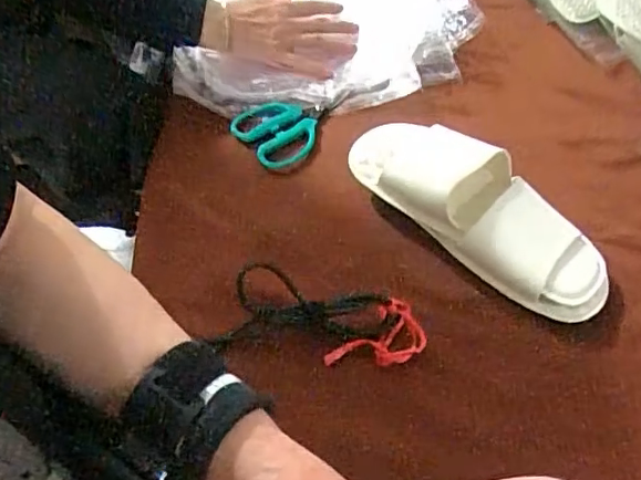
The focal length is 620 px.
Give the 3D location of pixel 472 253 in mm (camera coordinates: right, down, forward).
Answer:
(145, 13, 585)

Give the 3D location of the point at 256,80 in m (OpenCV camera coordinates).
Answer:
(-0.075, -0.187, 0.729)

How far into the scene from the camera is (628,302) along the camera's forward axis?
596 millimetres

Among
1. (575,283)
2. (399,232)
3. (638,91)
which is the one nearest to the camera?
(575,283)

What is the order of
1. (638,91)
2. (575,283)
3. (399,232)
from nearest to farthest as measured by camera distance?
1. (575,283)
2. (399,232)
3. (638,91)

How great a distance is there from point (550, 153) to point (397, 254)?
0.220m

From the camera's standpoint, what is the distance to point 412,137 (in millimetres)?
647

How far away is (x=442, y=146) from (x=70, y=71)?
0.435 m

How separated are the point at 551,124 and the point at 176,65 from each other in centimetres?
44.5

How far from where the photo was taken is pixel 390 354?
0.547 meters

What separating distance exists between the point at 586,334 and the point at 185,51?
1.796 ft

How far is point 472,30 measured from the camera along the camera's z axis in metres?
0.772

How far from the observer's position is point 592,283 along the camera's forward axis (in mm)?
570

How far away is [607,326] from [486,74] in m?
0.348

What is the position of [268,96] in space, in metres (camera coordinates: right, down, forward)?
(-0.060, -0.167, 0.723)

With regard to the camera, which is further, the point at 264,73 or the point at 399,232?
the point at 264,73

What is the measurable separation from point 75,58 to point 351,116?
32.1 cm

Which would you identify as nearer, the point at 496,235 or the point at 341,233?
the point at 496,235

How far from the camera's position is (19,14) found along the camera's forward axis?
682mm

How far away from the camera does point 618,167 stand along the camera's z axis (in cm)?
67.3

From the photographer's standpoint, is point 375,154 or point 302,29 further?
point 302,29

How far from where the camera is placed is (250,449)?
31.0cm

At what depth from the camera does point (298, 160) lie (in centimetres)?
69.0
